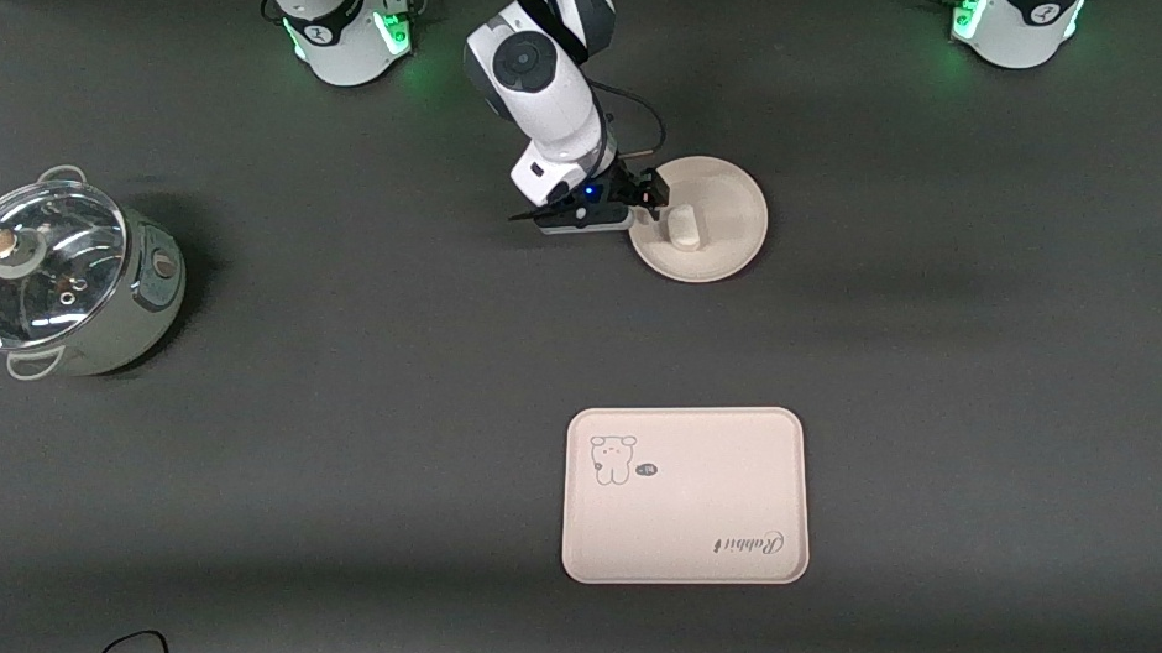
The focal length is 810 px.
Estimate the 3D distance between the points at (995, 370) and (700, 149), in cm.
51.6
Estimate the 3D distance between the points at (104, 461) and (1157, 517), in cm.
135.6
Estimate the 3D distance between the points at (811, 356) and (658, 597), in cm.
36.8
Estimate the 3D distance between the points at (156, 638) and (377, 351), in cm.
43.4
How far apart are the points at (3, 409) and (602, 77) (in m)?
0.963
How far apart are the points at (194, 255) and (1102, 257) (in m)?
1.287
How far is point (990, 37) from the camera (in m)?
1.204
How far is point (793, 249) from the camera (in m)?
1.140
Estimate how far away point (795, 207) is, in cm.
116.2
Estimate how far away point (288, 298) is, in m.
1.147
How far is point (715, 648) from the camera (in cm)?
96.5
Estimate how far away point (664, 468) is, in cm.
103.7
